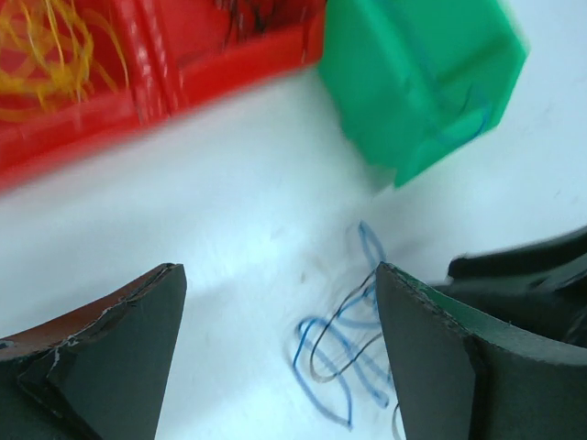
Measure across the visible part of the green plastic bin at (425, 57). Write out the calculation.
Real size ≈ 13.9 cm
Edge pixels: (330, 93), (511, 93)
Apparent size = 511 − 330 = 181 px
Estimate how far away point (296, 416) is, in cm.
27.0
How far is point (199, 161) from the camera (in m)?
0.280
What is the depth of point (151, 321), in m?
0.114
